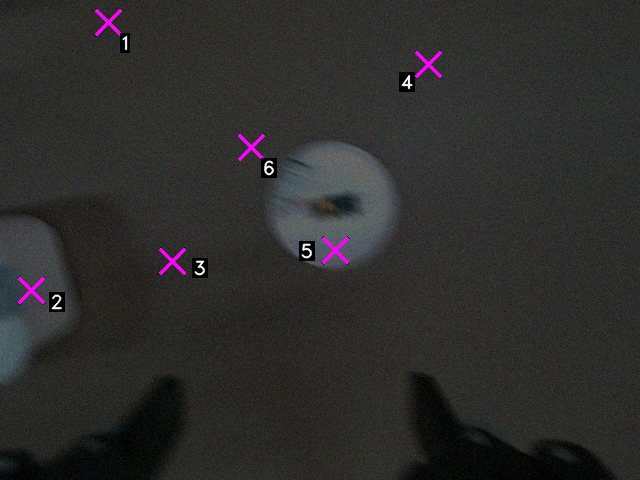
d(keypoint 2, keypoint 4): 64 centimeters
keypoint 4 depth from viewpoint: 55 centimeters
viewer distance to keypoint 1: 57 centimeters
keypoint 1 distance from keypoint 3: 37 centimeters
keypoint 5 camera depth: 59 centimeters
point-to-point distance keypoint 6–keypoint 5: 20 centimeters
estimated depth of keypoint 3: 62 centimeters
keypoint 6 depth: 58 centimeters
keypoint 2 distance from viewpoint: 53 centimeters
